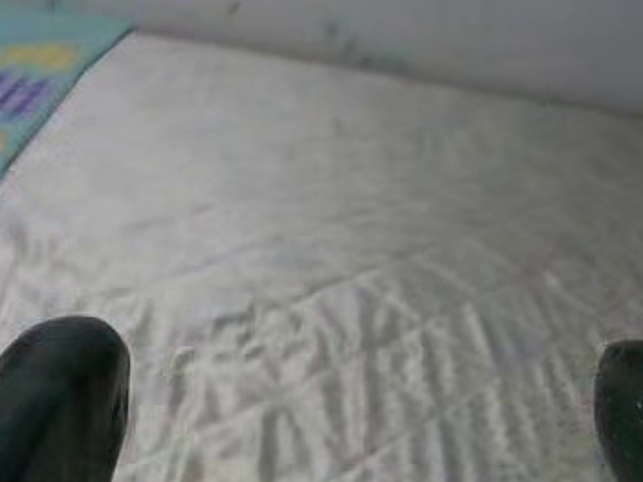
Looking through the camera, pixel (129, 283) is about 723 millimeters away.
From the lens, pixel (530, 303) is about 809 millimeters away.
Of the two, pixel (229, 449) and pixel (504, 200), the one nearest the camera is pixel (229, 449).
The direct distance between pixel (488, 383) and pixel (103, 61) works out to 842 millimeters.
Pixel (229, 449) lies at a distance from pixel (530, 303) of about 401 millimeters.
